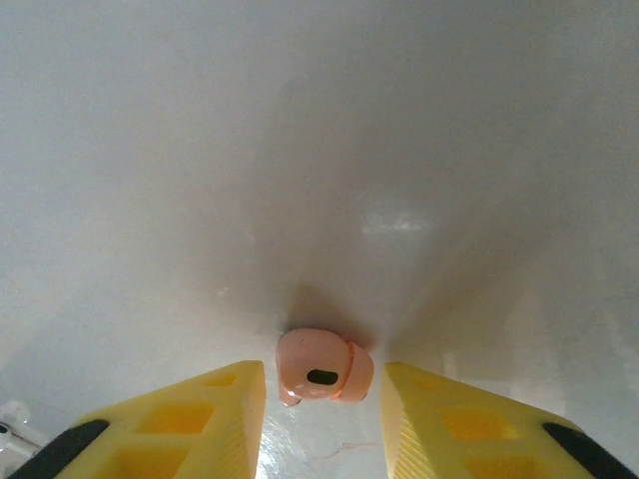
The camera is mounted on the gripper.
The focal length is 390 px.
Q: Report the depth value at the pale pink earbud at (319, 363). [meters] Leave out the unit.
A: 0.082
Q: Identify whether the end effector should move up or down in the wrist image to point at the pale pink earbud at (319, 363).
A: up
